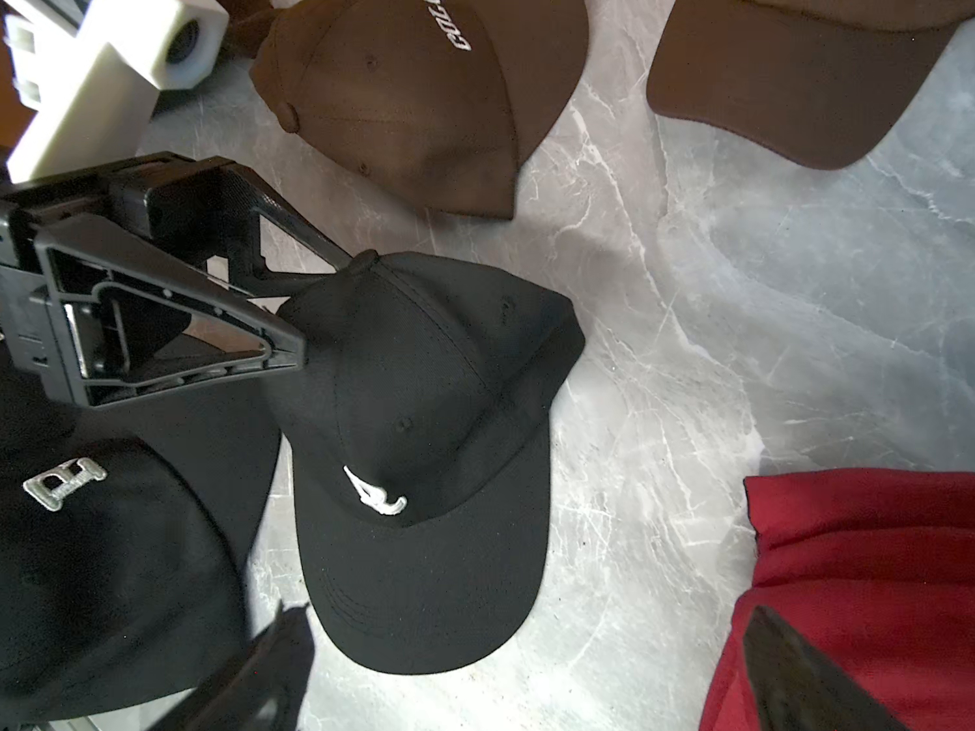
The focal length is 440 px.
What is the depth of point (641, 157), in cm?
30.4
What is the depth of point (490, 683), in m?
0.257
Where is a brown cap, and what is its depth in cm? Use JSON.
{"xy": [424, 90], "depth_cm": 26.7}
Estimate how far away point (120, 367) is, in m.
0.166
